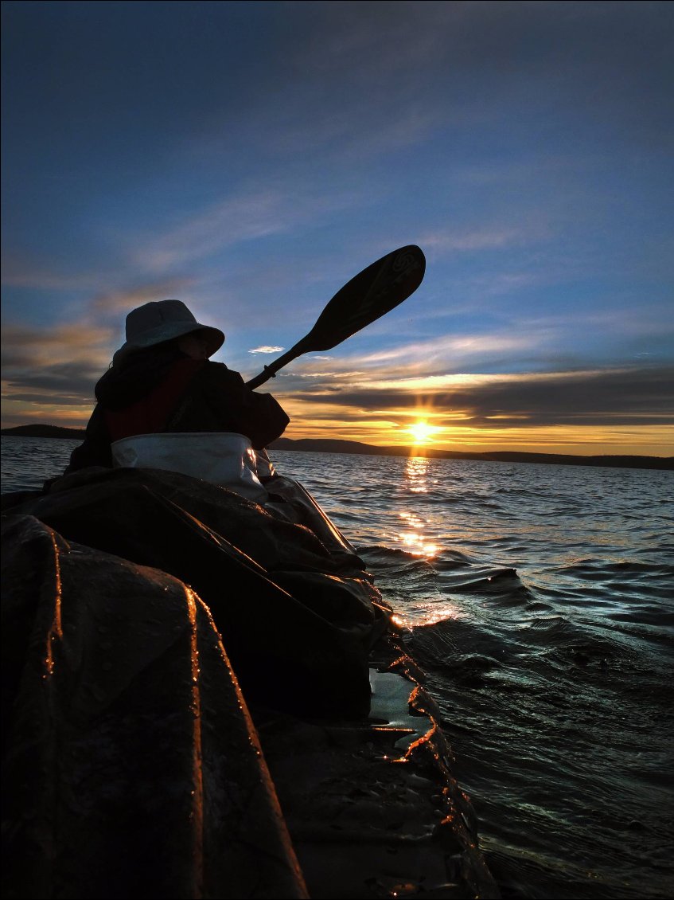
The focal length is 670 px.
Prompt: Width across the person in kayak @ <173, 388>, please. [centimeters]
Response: 50.6 centimeters, roughly.

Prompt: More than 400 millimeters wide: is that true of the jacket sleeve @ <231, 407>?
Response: no

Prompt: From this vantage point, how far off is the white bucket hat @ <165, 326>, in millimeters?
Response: 2027 millimeters from the camera.

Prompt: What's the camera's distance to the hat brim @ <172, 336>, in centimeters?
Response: 194.9 centimeters or so.

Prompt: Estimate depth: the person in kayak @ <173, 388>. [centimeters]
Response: That's 190.0 centimeters.

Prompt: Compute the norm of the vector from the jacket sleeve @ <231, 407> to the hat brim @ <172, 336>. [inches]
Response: The distance is about 11.1 inches.

